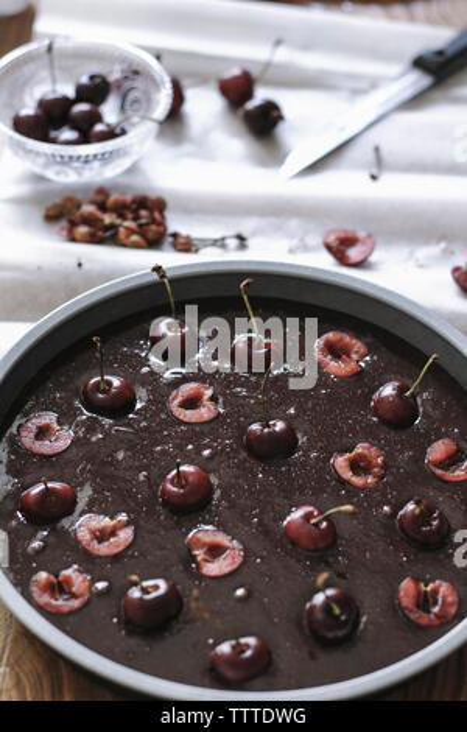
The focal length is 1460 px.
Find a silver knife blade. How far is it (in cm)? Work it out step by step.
Location: (358, 119)
Opposite edges: (280, 173), (430, 73)
Size in the image = sqrt((430 - 280)^2 + (173 - 73)^2) = 180 px
True size ≈ 9.5 cm
Depth = focal length * true size / size in the image = 1460 * 9.5 / 180 = 77.1 cm
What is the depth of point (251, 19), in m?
0.821
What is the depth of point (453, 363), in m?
0.599
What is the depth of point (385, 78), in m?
0.803
